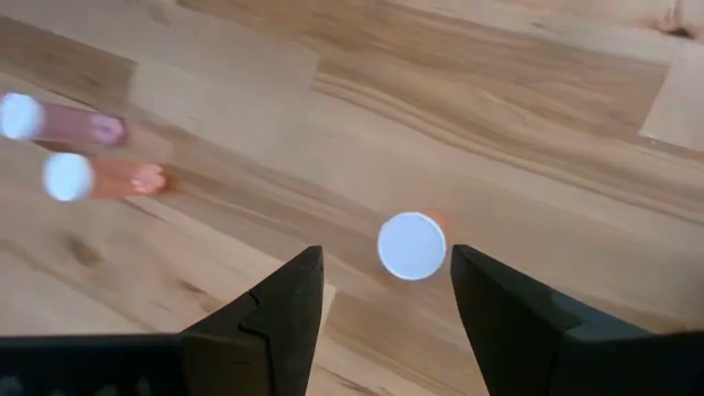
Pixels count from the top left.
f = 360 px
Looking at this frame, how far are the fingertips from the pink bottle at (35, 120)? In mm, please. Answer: 225 millimeters
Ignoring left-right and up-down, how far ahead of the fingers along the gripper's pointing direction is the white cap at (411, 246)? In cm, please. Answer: 2.6 centimeters
